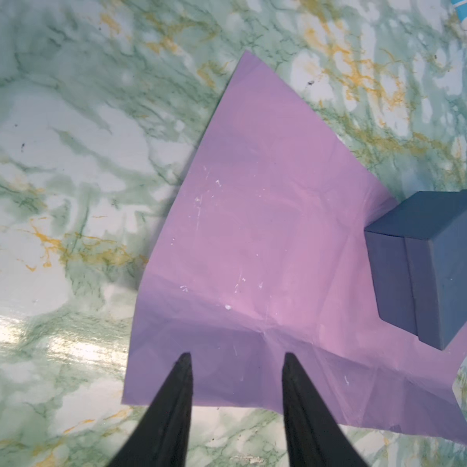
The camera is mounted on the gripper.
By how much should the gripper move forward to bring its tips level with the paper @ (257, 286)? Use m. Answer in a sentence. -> Along the gripper's pointing direction, the paper @ (257, 286) lies ahead of the fingertips by 0.136 m.
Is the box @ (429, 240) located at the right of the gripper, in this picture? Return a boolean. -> True
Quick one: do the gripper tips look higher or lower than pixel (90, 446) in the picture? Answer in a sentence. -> The gripper tips are higher in the picture.
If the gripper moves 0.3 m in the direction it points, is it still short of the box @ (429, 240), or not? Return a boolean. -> False
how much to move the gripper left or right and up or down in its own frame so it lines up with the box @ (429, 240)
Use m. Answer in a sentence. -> To center the box @ (429, 240) on the tool axis, the gripper moves 0.191 m right and 0.048 m down.
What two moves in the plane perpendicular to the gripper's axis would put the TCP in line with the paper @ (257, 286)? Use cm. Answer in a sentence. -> In the end effector's frame, pointing the fingers straight at the paper @ (257, 286) calls for a shift of 2.3 cm right and 8.1 cm down.
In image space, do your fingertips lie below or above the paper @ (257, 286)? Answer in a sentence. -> In the picture, the fingertips are below the paper @ (257, 286).
